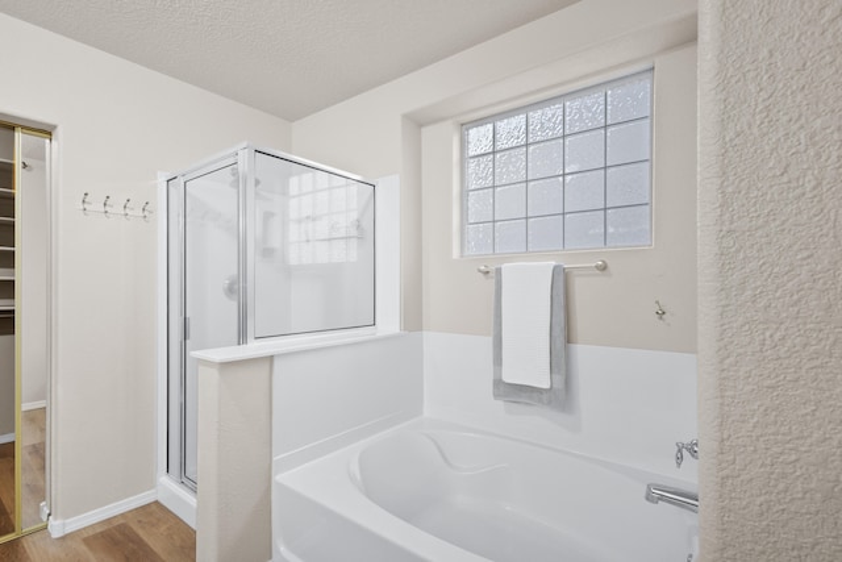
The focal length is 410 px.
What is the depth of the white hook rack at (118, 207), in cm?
216.6
